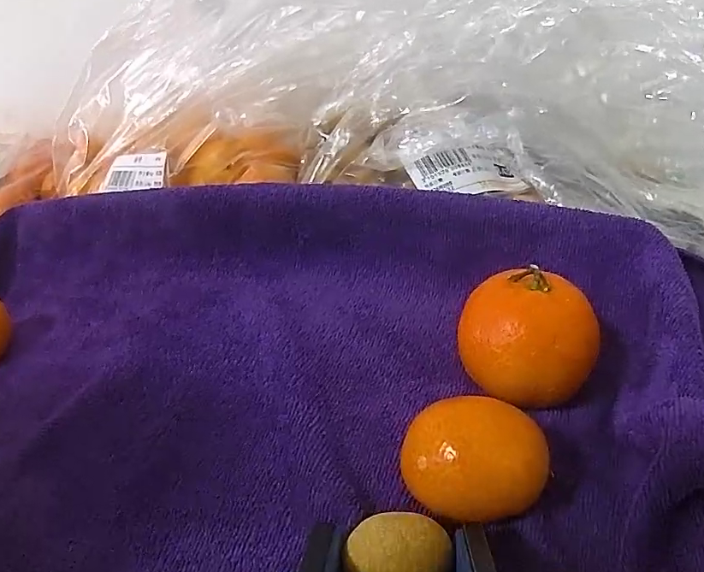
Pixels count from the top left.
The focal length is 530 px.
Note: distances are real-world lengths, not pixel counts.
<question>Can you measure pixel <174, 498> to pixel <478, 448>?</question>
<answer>~88 mm</answer>
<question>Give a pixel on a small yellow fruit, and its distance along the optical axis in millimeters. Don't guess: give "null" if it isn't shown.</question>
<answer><396, 564>, 96 mm</answer>
